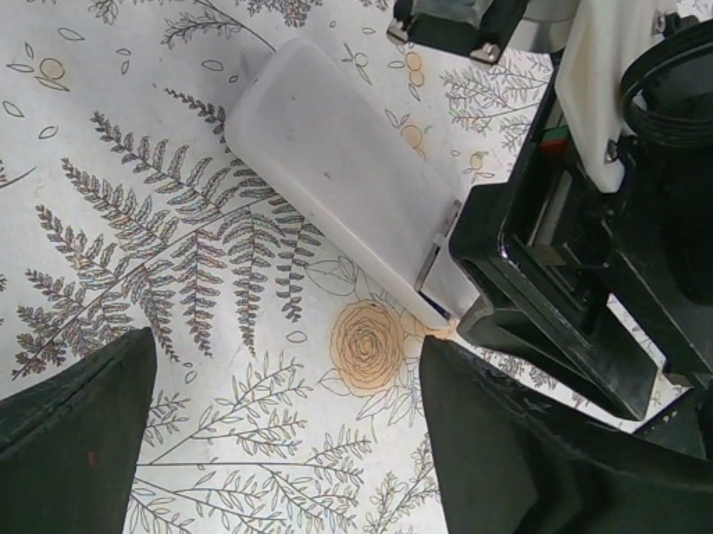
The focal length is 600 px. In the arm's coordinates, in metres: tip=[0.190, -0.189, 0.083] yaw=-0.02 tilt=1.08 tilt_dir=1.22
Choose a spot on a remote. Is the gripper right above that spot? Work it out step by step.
Remote: at (345, 174)
Where the gripper would land: (181, 350)
Error right in the picture ≈ 0.057 m
Error up in the picture ≈ 0.067 m
Picture right, in the arm's axes = (cos(yaw), sin(yaw)) = (cos(-0.02), sin(-0.02)) = (1.000, -0.020)
Picture up, in the arm's axes = (-sin(yaw), cos(yaw)) = (0.020, 1.000)
Move = error right · picture right + error up · picture up = 0.057 · (1.000, -0.020) + 0.067 · (0.020, 1.000) = (0.058, 0.066) m
New position = tip + move = (0.190, -0.189) + (0.058, 0.066) = (0.248, -0.123) m
Distance to move = √(0.058² + 0.066²) = 0.088 m
Lined up (within 0.02 m)? 0.088 ≥ 0.02, so no
